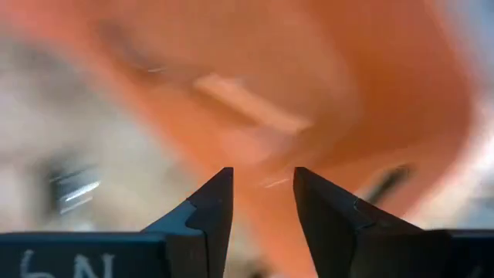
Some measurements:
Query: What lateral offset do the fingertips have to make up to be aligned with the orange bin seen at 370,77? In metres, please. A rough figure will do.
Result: 0.11 to the right
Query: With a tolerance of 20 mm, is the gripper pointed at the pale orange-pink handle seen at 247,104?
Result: yes
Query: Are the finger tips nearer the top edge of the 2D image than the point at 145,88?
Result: no
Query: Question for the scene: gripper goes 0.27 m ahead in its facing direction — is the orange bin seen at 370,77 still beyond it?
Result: no
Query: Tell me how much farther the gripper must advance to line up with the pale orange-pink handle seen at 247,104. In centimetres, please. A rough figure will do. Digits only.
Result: 15
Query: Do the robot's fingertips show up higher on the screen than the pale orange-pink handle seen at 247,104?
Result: no
